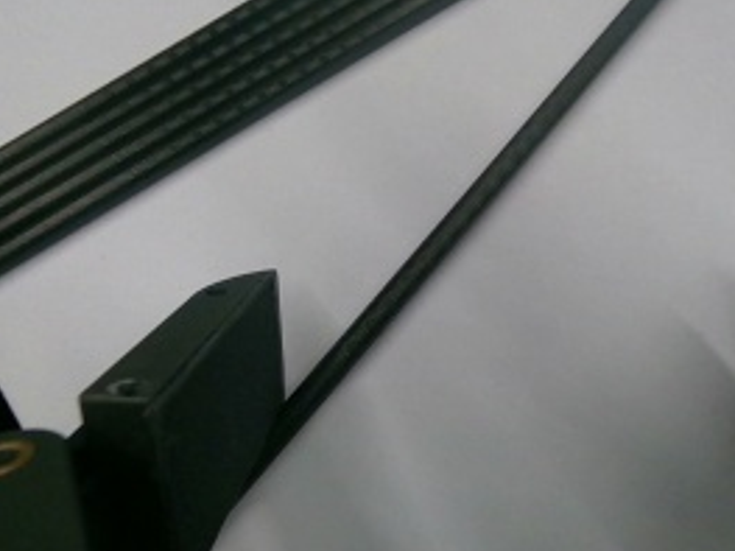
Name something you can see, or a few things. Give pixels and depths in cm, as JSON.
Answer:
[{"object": "single rod", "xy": [521, 152], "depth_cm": 11.9}]

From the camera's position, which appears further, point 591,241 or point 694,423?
point 591,241

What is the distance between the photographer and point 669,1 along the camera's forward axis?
0.128 meters

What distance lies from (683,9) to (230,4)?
4.04 inches

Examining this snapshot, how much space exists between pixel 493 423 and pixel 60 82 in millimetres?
114

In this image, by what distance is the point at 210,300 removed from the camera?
0.085 metres

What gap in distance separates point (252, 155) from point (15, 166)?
46 mm

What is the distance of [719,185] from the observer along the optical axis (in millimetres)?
111

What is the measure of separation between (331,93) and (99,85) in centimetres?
4.9

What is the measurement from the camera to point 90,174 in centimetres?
12.8

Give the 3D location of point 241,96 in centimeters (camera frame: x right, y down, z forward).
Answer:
(-2.5, -3.7, 12.8)

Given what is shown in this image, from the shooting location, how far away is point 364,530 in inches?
3.78

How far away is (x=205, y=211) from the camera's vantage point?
124 mm

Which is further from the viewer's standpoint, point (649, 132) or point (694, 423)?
point (649, 132)

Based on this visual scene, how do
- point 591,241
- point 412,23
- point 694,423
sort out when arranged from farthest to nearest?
point 412,23, point 591,241, point 694,423

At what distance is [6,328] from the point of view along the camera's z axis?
125mm

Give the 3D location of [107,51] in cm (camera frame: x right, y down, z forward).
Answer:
(-5.6, -4.9, 14.0)

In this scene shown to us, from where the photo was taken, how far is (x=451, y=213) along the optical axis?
11.7cm
